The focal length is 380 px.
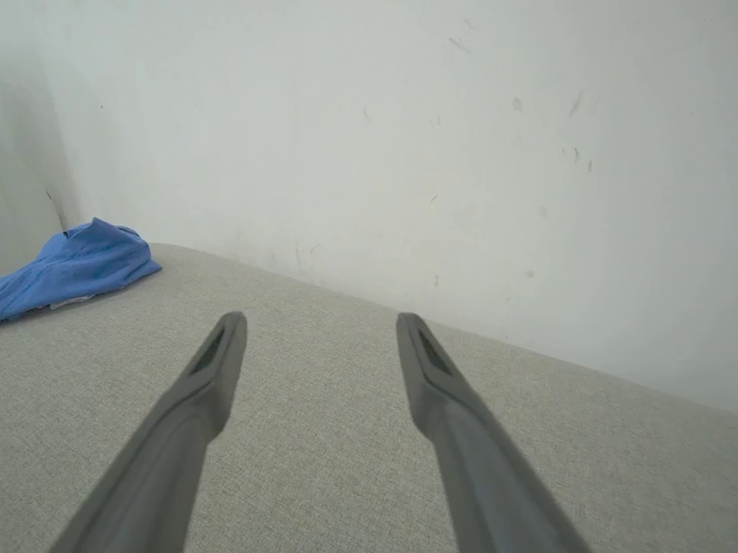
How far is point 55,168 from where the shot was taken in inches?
37.21

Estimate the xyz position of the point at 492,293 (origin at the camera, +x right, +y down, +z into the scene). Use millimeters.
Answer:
(182, 26, 592)

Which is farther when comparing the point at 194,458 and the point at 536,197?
the point at 536,197

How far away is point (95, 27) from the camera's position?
2.289ft

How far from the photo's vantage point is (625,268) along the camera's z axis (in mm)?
509

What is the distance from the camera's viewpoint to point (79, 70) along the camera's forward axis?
761 millimetres

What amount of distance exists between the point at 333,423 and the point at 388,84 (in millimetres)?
456

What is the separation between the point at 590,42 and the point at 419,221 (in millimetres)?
289

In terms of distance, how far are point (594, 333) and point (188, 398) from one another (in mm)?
593

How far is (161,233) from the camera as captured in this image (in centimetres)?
86.0

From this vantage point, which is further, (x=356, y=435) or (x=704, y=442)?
(x=704, y=442)

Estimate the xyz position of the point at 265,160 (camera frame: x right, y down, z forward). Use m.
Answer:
(-0.186, -0.208, 0.665)

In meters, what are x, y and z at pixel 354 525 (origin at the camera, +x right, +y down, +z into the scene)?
(-0.009, 0.151, 0.228)

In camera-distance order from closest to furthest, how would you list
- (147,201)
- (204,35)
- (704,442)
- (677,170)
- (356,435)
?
(356,435), (704,442), (677,170), (204,35), (147,201)

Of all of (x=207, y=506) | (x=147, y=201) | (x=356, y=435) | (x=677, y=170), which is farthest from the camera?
(x=147, y=201)

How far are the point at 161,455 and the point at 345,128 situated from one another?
58.1 centimetres

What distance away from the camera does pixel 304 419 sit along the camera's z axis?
294 millimetres

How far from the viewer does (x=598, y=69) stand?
443 millimetres

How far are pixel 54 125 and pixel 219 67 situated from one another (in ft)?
2.00

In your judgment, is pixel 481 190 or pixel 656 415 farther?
pixel 481 190

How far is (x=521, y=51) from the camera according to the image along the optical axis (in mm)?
463

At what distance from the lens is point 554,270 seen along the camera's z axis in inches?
21.47

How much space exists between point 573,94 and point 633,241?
19.2 cm
